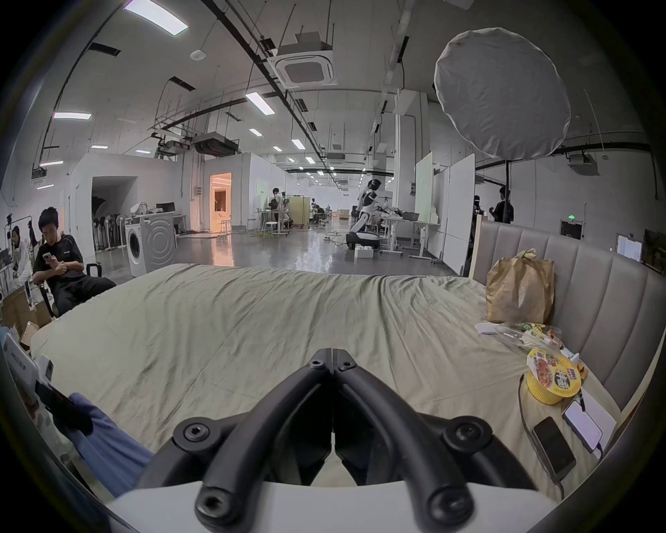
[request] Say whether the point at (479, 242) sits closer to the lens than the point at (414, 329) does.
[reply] No
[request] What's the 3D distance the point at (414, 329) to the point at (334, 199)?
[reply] Around 6928 millimetres
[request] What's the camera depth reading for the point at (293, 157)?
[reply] Around 7038 millimetres
